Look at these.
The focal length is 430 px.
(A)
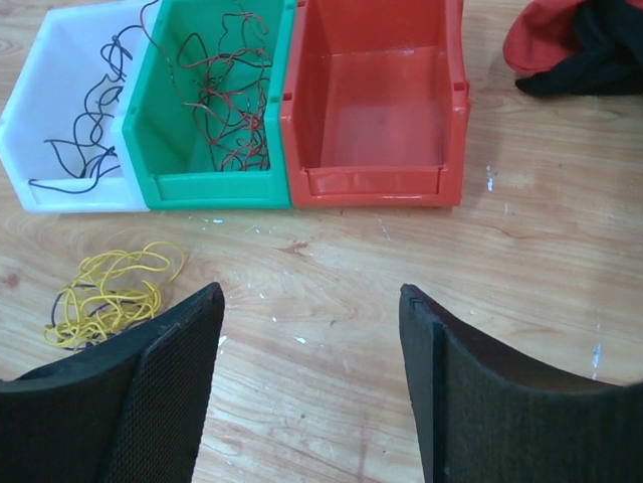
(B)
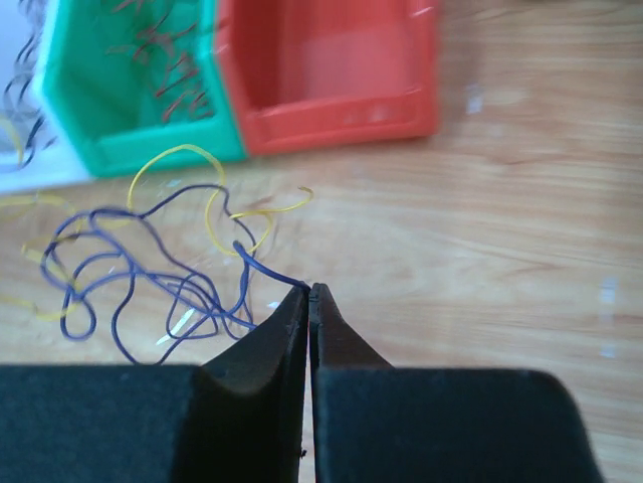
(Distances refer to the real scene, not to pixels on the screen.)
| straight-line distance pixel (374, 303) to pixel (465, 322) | 2.1 inches |
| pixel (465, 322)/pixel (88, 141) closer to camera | pixel (465, 322) |
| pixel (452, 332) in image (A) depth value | 3.8 inches |
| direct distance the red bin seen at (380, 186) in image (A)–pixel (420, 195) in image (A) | 1.1 inches |
